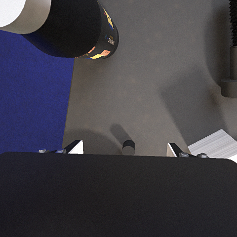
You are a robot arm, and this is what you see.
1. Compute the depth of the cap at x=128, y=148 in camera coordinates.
About 21.0 cm
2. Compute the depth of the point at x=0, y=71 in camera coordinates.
About 98.6 cm
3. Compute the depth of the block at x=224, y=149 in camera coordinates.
About 16.8 cm
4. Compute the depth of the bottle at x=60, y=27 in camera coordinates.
About 7.3 cm
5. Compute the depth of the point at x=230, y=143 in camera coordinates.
About 17.1 cm
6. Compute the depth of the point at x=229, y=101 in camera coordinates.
About 18.5 cm
